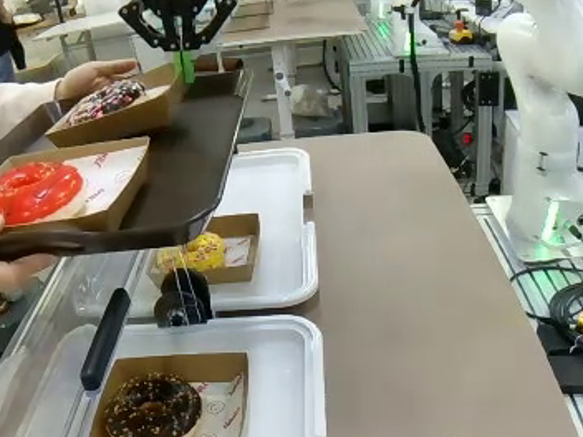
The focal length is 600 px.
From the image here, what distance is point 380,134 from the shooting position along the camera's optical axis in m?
1.14

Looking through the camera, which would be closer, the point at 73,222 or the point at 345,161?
the point at 73,222

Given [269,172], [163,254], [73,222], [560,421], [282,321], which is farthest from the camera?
[269,172]

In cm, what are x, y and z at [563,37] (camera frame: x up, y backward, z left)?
(28.8, -84.2, -42.4)

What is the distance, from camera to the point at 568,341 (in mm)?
797

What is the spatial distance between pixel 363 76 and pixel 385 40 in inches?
14.47

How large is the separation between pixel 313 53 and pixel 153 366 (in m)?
4.27

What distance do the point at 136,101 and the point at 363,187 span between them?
18.13 inches

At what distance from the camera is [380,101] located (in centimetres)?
346.5

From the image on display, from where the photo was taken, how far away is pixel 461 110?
3008 millimetres

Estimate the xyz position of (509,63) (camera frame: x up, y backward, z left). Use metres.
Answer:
(0.282, -1.009, -0.391)

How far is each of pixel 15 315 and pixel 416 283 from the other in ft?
4.06

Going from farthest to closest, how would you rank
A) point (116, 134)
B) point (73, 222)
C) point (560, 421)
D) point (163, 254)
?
point (163, 254) > point (116, 134) > point (560, 421) > point (73, 222)

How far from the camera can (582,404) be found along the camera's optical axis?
710mm

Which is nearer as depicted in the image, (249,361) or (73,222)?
(73,222)

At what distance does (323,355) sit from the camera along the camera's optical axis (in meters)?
0.59

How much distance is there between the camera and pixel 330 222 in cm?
86.4

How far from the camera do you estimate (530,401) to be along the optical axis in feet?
1.78

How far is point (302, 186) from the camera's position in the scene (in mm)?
930

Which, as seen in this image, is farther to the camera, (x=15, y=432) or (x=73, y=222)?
(x=15, y=432)

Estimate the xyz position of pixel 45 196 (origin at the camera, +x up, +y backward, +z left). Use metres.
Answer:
(0.021, -0.436, 0.188)

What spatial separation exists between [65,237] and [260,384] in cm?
26.9

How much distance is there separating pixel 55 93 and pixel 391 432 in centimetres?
56.1
